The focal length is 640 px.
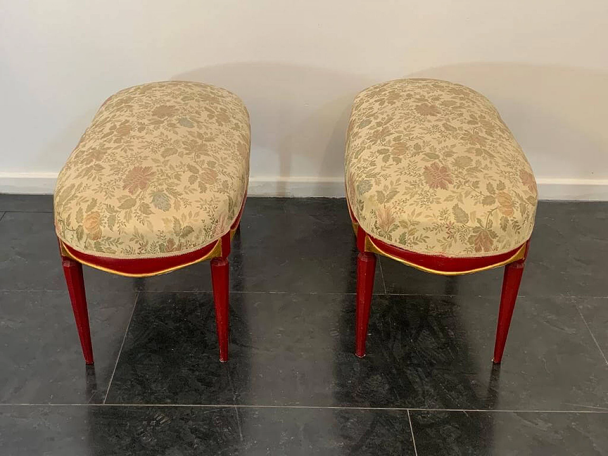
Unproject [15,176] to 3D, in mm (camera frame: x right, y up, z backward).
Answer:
(-953, 169, -2133)

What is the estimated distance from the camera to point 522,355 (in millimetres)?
1586

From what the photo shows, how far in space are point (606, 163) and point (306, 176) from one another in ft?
3.28

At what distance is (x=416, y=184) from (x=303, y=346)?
1.75ft

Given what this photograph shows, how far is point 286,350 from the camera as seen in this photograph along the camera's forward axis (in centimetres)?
159

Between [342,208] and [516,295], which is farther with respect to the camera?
[342,208]

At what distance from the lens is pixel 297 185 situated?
215 centimetres

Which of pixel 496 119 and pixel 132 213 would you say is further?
pixel 496 119

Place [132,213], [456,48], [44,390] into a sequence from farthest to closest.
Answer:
[456,48], [44,390], [132,213]

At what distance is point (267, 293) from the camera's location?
69.4 inches

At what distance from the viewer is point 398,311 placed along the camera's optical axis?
5.61 feet

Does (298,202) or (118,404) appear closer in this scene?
(118,404)

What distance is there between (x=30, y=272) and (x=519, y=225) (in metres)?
1.32

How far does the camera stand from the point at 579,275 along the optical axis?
1.85 meters

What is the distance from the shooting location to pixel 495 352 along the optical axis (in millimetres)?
1545

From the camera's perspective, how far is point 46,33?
1873 millimetres

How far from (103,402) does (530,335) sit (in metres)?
1.05

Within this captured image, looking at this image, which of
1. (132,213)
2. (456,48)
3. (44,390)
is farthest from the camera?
(456,48)

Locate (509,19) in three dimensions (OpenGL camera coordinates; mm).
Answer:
(594, 602, -1859)

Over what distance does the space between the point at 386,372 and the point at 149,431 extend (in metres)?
0.56

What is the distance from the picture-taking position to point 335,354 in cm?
158

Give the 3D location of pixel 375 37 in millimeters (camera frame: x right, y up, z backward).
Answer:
(209, 557, -1881)

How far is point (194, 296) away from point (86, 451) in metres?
0.51
